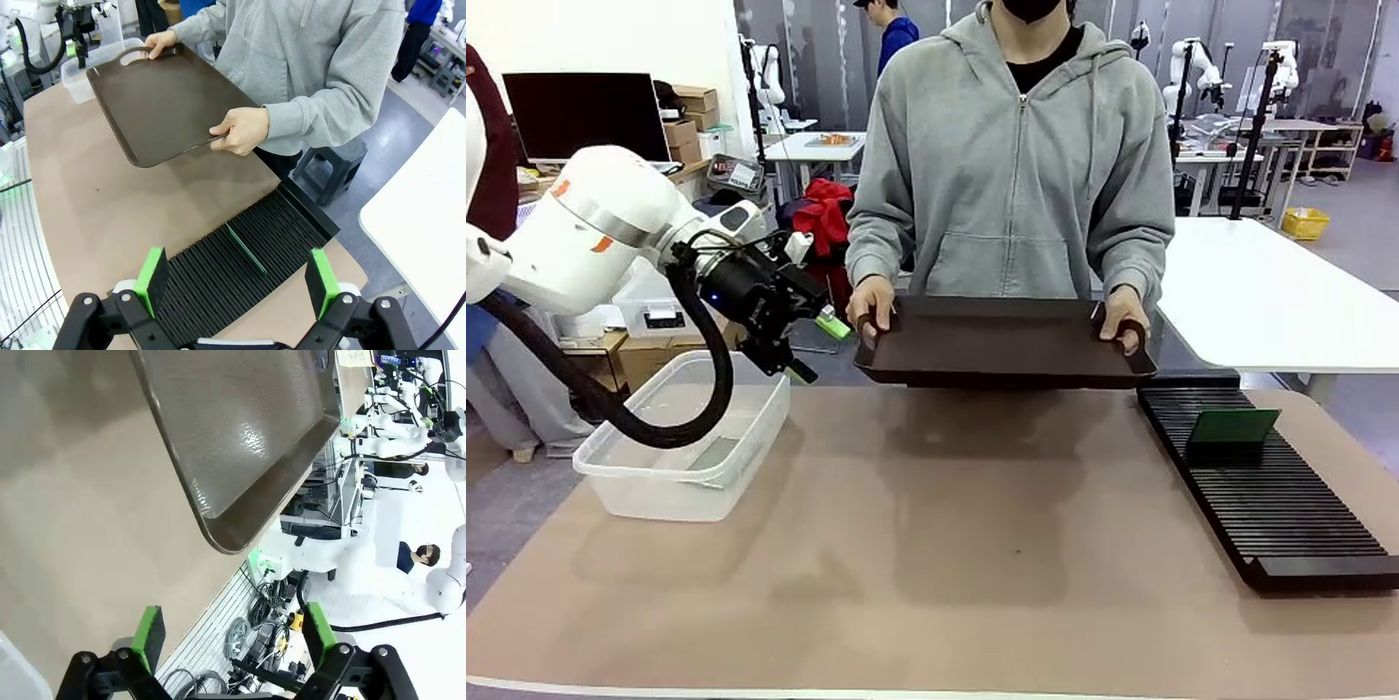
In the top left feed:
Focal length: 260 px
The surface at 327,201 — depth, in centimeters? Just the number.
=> 157.7
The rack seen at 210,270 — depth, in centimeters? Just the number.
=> 50.2
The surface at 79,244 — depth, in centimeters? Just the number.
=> 52.0
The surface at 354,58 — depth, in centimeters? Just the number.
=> 43.4
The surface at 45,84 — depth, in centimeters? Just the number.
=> 150.8
